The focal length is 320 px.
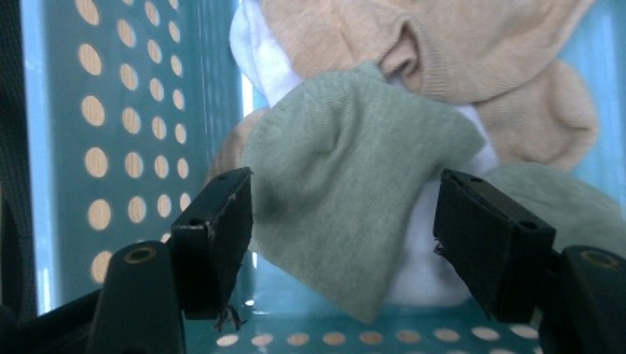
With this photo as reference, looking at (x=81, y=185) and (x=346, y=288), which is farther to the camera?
(x=346, y=288)

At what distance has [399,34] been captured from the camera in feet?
0.407

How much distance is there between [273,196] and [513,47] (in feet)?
0.391

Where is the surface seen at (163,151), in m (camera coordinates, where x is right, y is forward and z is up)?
(-0.058, 0.124, 0.010)

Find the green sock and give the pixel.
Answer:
(347, 193)

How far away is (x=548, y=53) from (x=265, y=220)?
0.132 metres

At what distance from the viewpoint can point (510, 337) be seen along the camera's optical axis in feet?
0.401

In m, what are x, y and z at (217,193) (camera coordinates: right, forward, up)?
(-0.024, 0.082, -0.004)

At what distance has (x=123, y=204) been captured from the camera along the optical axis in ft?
0.331

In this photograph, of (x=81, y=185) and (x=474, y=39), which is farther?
(x=474, y=39)

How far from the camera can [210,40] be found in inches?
6.15

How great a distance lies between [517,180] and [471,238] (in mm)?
55

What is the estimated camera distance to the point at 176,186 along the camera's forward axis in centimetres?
13.1

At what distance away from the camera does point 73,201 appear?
8.3cm

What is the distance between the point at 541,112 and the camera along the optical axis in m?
0.135

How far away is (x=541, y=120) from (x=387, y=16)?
0.258 ft

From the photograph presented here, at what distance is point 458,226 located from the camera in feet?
0.287

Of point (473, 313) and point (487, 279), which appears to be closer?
point (487, 279)
